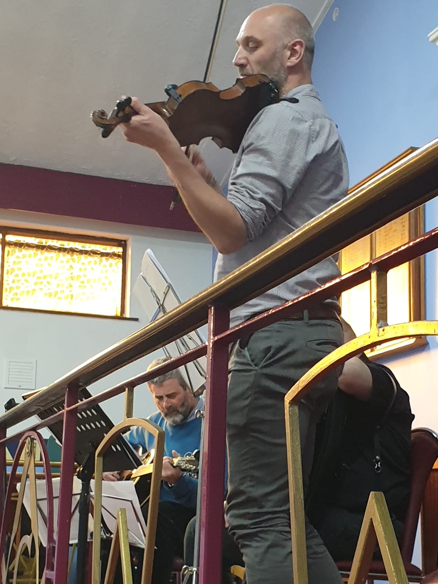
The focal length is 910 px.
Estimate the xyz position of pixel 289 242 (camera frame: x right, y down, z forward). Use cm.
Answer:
(7, -5, 90)

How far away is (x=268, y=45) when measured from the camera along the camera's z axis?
1.72m

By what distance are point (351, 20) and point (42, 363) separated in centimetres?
311

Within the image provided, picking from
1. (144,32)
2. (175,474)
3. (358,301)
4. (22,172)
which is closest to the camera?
(175,474)

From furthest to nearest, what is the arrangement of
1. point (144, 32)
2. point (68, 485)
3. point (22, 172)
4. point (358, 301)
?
1. point (22, 172)
2. point (144, 32)
3. point (358, 301)
4. point (68, 485)

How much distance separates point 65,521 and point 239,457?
0.37 metres

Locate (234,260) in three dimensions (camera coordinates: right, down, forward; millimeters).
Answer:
(28, -53, 1563)

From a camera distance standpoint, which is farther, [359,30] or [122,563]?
[359,30]

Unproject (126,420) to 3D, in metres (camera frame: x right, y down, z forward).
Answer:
(-0.14, 0.19, 1.34)

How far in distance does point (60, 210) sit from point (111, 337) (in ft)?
3.21

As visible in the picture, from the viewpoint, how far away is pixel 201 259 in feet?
23.1

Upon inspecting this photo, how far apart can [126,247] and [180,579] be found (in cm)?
427

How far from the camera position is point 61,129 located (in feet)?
20.7

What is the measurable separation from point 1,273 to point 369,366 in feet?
17.5

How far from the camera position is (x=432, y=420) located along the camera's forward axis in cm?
383

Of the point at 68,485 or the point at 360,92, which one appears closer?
the point at 68,485

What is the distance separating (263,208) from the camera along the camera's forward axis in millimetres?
1468

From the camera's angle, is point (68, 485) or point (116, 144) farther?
point (116, 144)

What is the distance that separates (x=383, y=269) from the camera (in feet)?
2.65

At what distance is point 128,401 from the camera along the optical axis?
1.39m

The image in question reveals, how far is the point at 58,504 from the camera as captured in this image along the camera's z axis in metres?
1.59

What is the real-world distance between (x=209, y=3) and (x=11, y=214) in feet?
7.23

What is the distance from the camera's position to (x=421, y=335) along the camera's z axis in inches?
28.3
